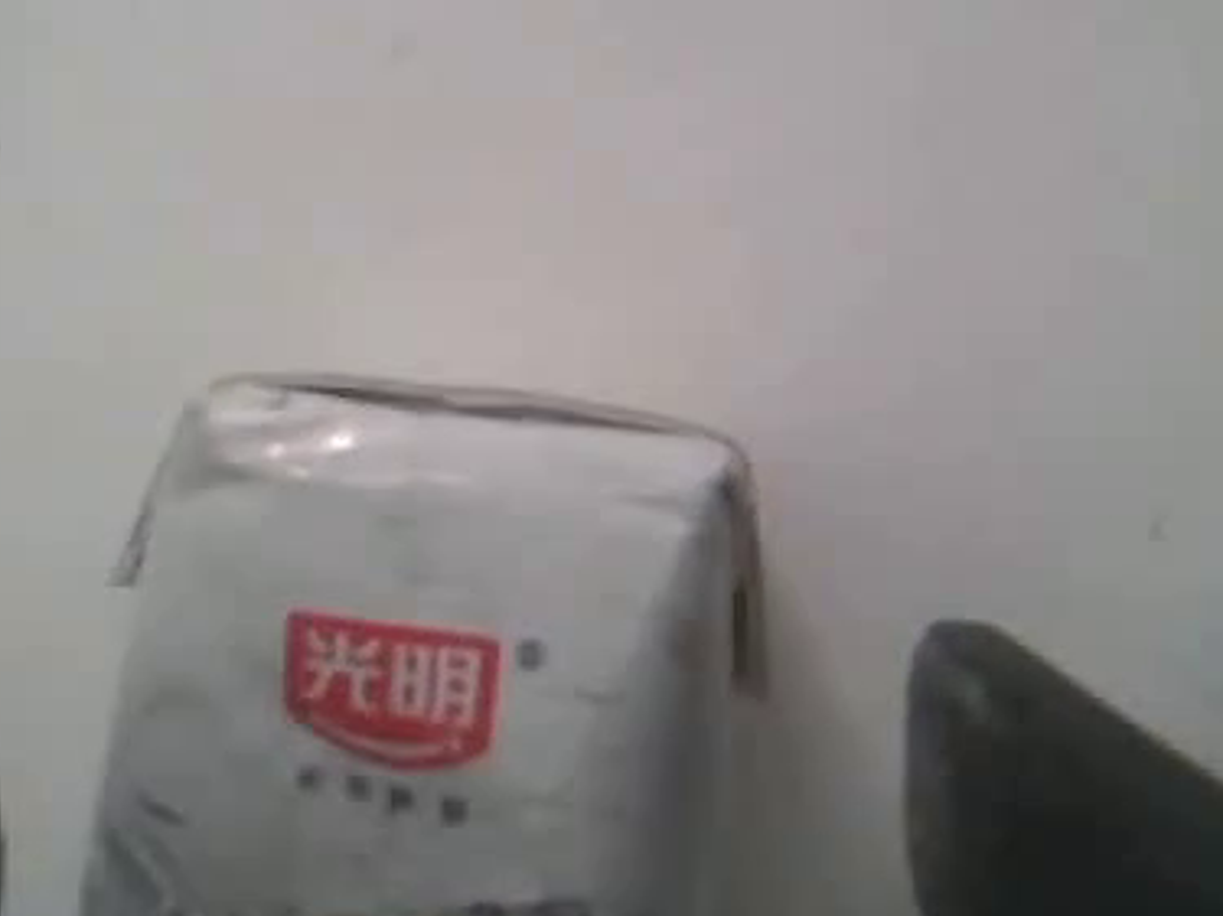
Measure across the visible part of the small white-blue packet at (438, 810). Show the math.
Physical size ≈ 4.8 cm
Edge pixels: (107, 771), (706, 843)
Apparent size = √((706 - 107)² + (843 - 771)²) = 603 px
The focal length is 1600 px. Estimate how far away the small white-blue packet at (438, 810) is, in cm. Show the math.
Distance = focal length · physical size / apparent size = 1600 · 4.8 / 603 = 12.7 cm
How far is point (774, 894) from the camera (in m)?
0.160
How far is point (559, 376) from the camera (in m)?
0.165
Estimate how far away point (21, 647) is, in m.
0.172
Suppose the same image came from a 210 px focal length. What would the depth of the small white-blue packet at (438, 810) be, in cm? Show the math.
Distance = focal length · physical size / apparent size = 210 · 4.8 / 603 = 1.7 cm
